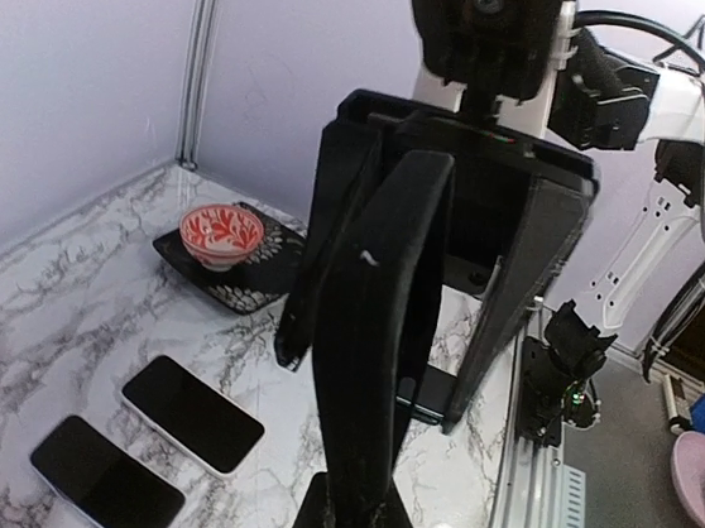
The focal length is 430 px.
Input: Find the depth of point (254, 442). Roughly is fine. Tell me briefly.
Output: From where the picture was taken, point (254, 442) is about 15 in away.
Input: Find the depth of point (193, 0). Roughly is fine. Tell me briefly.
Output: From where the picture was taken, point (193, 0) is about 25 in away.
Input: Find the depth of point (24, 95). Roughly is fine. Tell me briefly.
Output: From where the picture was taken, point (24, 95) is about 17 in away.
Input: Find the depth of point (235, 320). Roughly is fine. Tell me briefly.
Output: From where the picture was taken, point (235, 320) is about 20 in away.
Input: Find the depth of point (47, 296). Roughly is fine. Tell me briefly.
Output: From where the picture was taken, point (47, 296) is about 18 in away.
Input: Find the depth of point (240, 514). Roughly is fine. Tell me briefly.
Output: From where the picture was taken, point (240, 514) is about 13 in away.
